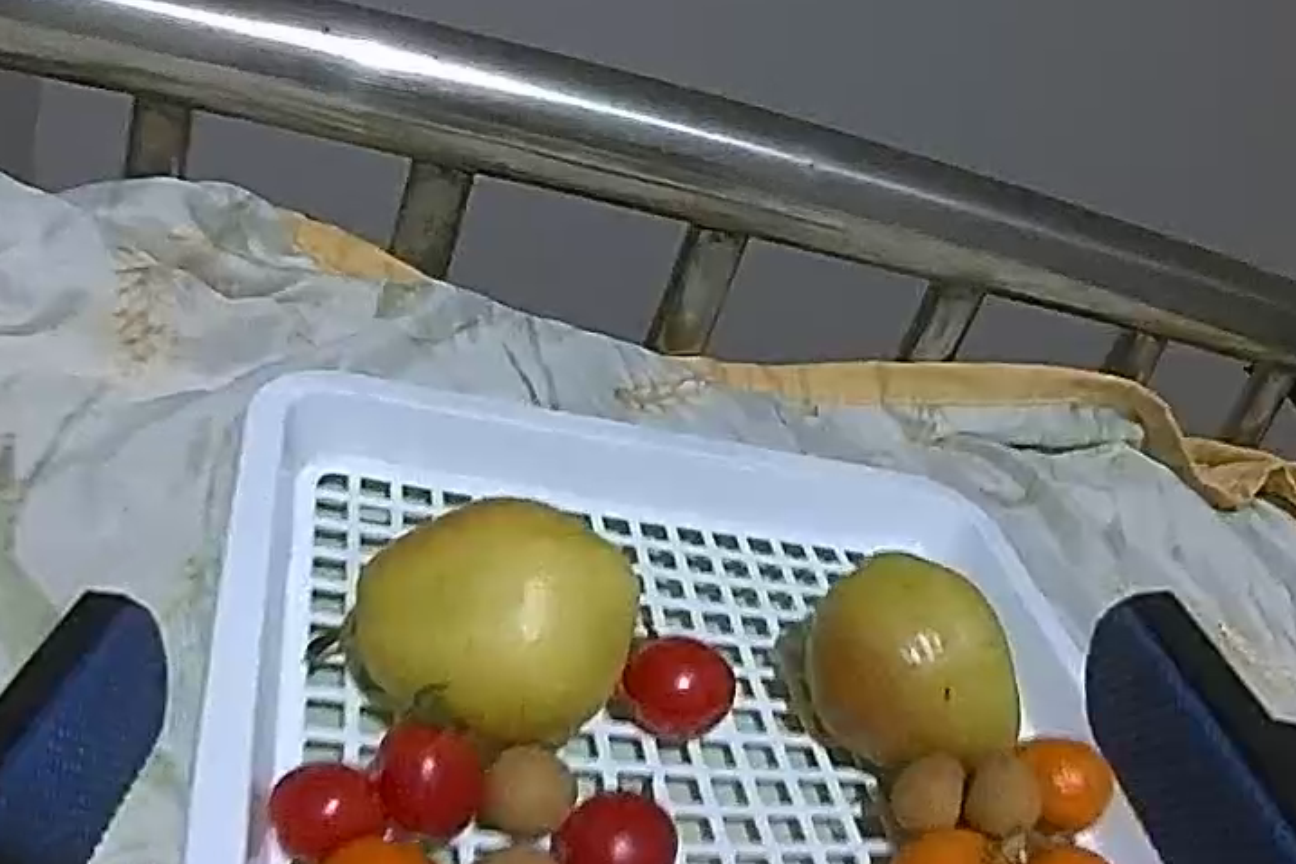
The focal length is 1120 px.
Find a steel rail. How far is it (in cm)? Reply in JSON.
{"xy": [458, 103], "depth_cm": 48.3}
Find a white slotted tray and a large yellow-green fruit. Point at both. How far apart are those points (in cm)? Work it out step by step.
White slotted tray: at (262, 662), depth ~ 27.9 cm
Large yellow-green fruit: at (497, 619), depth ~ 27.8 cm
Offset in the image plane ~ 6.7 cm
Depth offset = 27.9 - 27.8 = 0.1 cm
Total distance = sqrt(offset in the image plane**2 + depth offset**2) = sqrt(6.7**2 + 0.1**2) = 6.7 cm
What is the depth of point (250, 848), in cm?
22.6
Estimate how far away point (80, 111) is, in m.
1.452
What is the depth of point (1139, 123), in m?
1.705
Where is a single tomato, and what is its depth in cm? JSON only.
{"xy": [678, 682], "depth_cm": 32.5}
